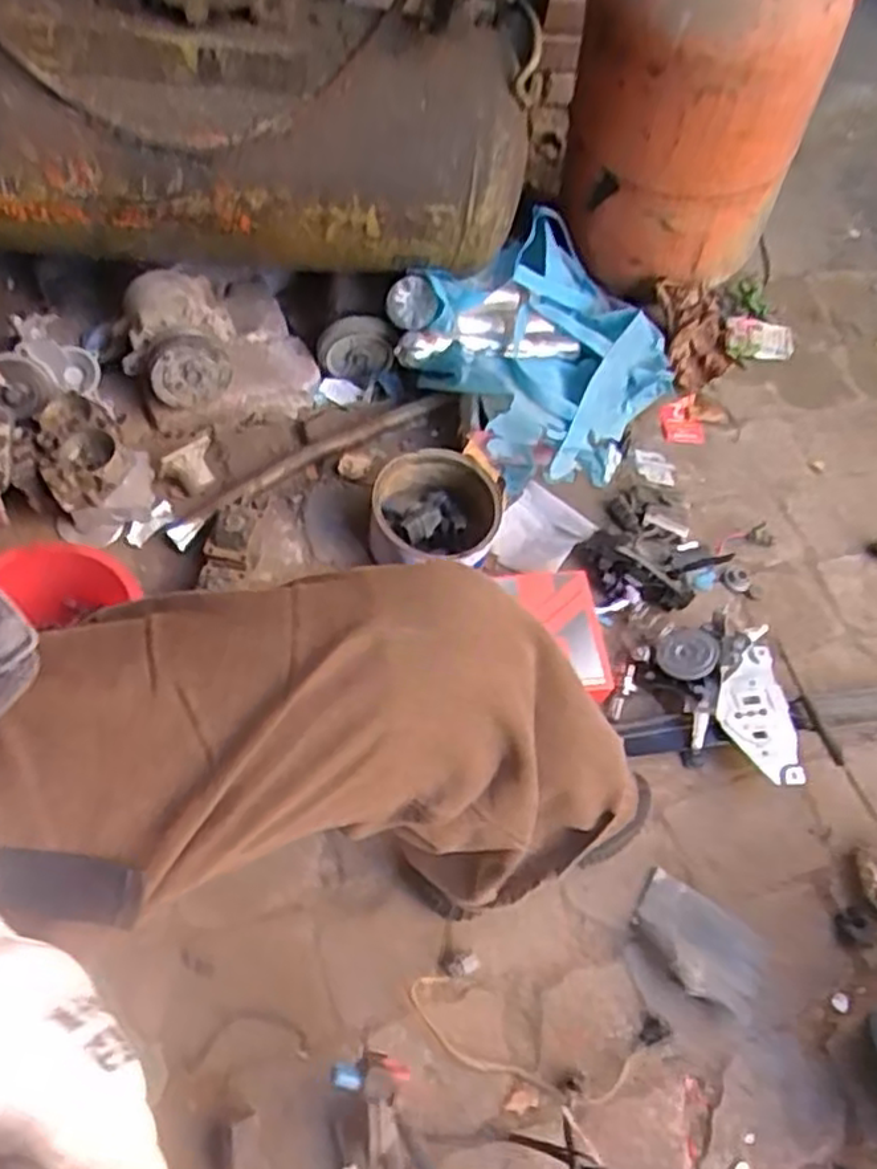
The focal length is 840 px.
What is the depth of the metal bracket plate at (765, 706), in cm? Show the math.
Edges: (748, 645), (797, 786)
True size ≈ 17.0 cm
Size in pixels = √((797 − 748)² + (786 − 645)²) = 149 px
Distance = focal length × true size ÷ size in pixels = 840 × 17.0 ÷ 149 = 95.8 cm
